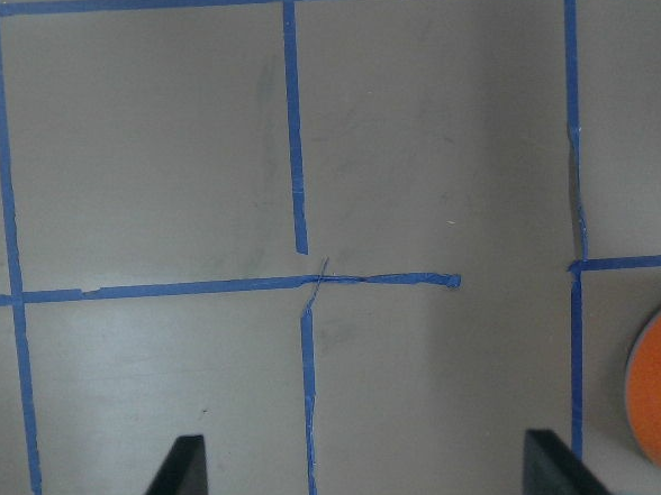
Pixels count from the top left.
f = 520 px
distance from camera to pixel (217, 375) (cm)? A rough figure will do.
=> 45 centimetres
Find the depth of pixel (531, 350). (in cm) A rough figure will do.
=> 46 centimetres
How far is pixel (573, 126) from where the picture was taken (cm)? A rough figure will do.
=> 45 centimetres
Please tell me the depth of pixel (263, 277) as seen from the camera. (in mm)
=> 448 millimetres
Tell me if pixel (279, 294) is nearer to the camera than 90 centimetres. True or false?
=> true
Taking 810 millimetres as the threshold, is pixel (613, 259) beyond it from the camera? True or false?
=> false
